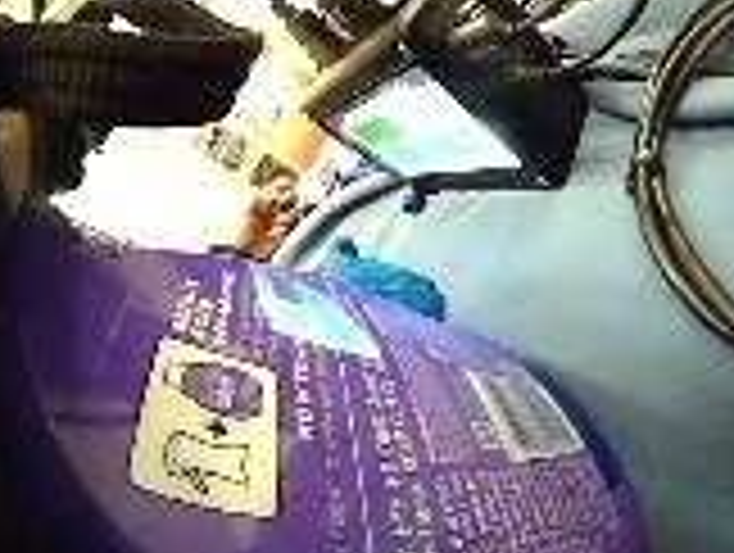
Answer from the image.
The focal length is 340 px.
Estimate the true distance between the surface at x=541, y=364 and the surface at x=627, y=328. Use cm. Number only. 3.4
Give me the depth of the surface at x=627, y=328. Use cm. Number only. 8.4
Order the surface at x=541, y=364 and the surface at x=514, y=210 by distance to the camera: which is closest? surface at x=541, y=364
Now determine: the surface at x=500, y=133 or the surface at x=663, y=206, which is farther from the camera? surface at x=500, y=133
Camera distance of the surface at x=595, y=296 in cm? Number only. 9.8
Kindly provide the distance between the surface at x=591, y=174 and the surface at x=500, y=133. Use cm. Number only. 4.4
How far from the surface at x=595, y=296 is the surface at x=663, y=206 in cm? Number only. 3.9
